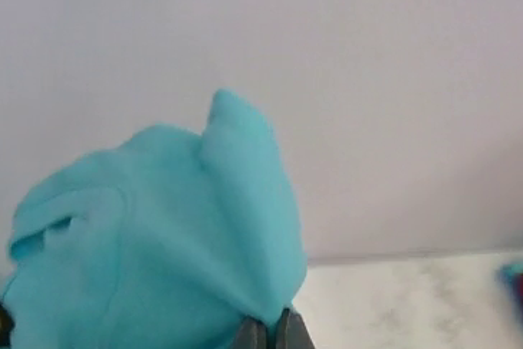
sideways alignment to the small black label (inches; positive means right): -3.2
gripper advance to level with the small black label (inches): 0.4
